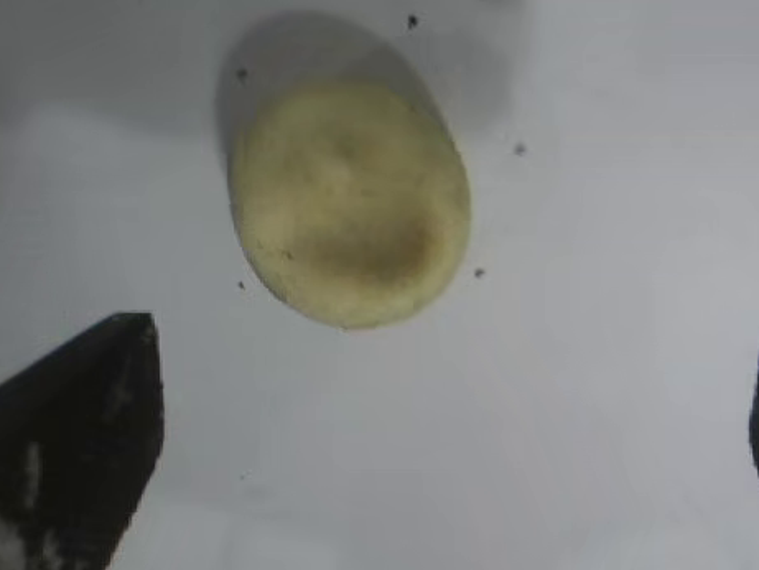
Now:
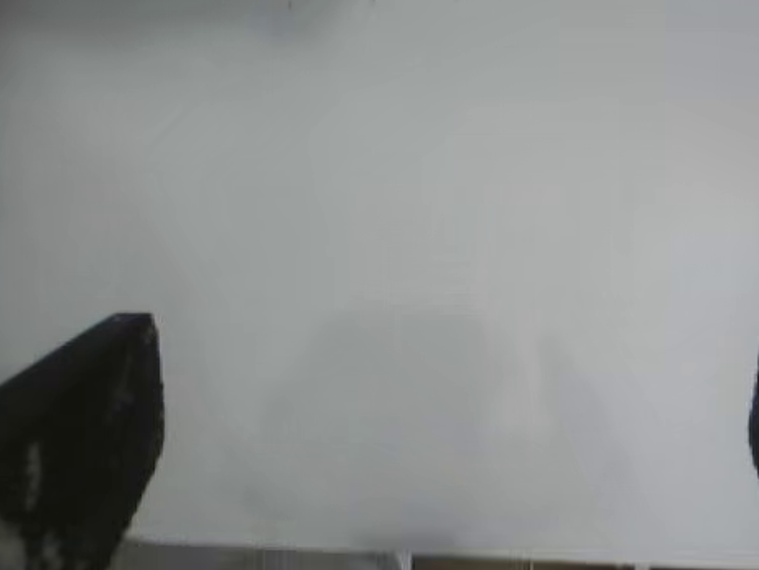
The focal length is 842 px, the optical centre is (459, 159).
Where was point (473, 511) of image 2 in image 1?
out of view
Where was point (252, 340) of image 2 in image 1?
out of view
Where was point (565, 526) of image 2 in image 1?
out of view
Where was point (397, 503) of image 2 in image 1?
out of view
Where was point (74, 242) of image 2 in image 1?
out of view
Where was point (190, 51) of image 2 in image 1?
hidden
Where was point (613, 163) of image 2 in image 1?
out of view
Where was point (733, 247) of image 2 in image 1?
out of view
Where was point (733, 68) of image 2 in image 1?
out of view
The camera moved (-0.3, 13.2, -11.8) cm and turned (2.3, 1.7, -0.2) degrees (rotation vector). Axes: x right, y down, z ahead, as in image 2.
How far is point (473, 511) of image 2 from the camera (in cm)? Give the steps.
In image 1: out of view, so can't triangulate
Estimated depth: about 35.9 cm
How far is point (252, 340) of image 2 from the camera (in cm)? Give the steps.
In image 1: out of view, so can't triangulate
Estimated depth: about 35.2 cm
